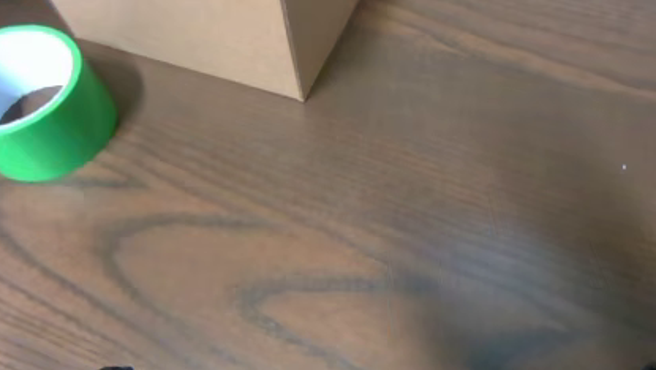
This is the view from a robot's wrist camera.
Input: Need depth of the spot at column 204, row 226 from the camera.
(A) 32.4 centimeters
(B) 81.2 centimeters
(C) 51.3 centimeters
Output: A
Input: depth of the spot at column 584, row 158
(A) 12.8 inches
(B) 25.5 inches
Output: A
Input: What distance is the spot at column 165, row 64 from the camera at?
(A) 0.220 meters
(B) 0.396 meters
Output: B
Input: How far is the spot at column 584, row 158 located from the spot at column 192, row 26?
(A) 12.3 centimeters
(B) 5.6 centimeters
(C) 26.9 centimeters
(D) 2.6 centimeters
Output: C
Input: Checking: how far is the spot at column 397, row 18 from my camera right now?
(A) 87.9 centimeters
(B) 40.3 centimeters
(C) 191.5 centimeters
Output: B
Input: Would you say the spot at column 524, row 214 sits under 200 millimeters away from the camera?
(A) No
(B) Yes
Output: A
